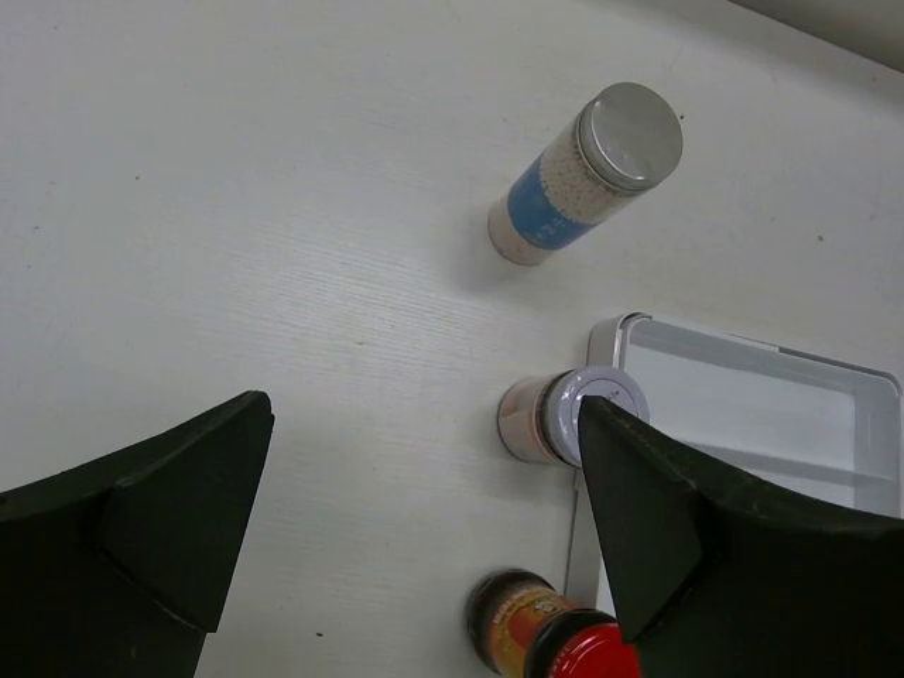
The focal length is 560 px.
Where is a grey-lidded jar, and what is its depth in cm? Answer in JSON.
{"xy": [619, 149], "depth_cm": 28.3}
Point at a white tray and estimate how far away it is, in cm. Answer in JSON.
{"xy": [808, 423], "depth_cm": 46.8}
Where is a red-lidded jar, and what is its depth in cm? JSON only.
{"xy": [528, 632], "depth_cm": 29.6}
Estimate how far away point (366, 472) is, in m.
0.370
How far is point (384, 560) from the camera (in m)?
0.365
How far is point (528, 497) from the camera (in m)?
0.397
